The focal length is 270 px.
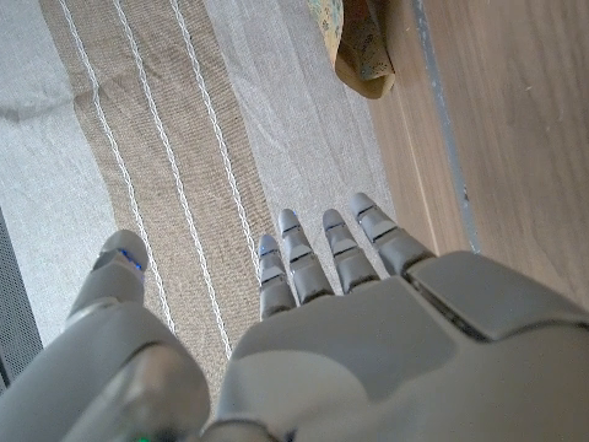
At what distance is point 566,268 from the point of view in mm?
156

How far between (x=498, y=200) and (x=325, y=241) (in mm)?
340

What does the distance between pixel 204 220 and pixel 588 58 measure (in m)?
0.527

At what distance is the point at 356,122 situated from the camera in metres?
0.506

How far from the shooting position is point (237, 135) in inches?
20.77

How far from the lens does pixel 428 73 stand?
25.1cm

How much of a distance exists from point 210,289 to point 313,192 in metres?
0.278

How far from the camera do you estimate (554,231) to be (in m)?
0.158

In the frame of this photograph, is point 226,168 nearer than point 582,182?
No

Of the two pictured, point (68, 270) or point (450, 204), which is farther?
point (68, 270)

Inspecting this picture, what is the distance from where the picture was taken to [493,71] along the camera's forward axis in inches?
6.73

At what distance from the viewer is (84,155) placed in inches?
22.08

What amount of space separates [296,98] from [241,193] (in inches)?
7.61

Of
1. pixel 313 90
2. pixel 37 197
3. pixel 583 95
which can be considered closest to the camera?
pixel 583 95

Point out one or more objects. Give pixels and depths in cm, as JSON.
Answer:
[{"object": "striped curtain", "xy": [167, 135], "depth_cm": 54.1}]

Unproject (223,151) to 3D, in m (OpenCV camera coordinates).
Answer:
(-0.140, -0.125, 0.532)

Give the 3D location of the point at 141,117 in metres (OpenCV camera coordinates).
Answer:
(-0.311, -0.192, 0.543)

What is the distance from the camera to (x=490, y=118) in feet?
0.607
